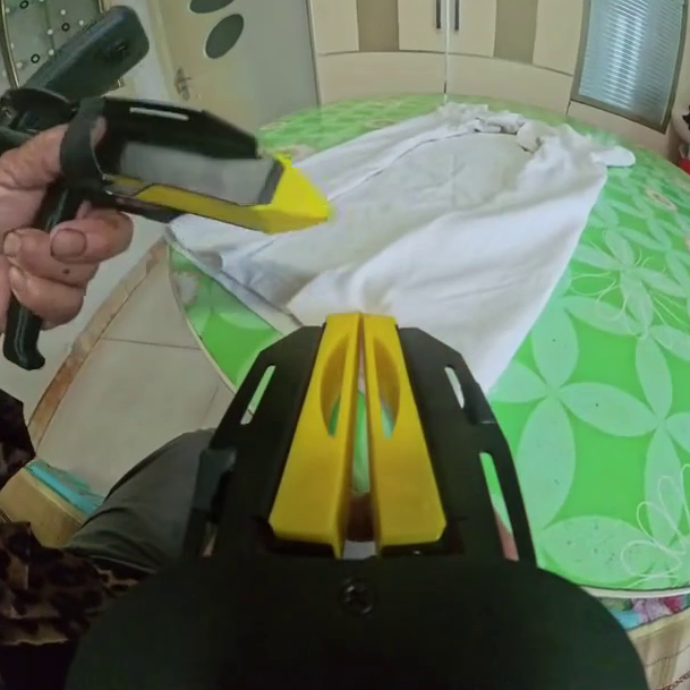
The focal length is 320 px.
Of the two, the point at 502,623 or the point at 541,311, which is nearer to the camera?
the point at 502,623

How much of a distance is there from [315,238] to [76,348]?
1.96 m

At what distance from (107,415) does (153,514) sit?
3.941 ft

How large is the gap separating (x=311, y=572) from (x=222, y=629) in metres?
0.02

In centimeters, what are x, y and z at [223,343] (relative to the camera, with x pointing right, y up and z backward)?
(-8.6, 0.1, -21.7)

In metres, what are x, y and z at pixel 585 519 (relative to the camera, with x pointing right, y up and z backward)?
(0.123, -0.089, -0.118)

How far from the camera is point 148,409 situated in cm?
127.7

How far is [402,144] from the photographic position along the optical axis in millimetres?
405

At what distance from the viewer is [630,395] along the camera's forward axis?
0.15 meters

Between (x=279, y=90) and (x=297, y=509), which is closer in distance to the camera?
(x=297, y=509)

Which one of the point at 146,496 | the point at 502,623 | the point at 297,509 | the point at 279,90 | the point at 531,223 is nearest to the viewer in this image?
the point at 502,623

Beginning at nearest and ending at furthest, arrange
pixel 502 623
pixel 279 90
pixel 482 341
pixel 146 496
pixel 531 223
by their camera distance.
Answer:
pixel 502 623
pixel 482 341
pixel 531 223
pixel 146 496
pixel 279 90

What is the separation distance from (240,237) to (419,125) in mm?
440

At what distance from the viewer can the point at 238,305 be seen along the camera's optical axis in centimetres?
23.9

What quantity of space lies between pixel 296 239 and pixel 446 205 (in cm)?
15.5

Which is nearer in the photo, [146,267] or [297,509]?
[297,509]

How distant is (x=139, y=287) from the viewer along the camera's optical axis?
1.86m

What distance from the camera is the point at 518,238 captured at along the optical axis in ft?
0.81

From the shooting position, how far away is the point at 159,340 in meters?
1.53

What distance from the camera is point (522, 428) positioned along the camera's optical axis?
0.511ft

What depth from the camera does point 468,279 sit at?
219 mm

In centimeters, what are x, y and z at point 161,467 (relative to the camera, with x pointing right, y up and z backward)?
(-34.9, -22.6, -51.8)

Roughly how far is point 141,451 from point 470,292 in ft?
4.67
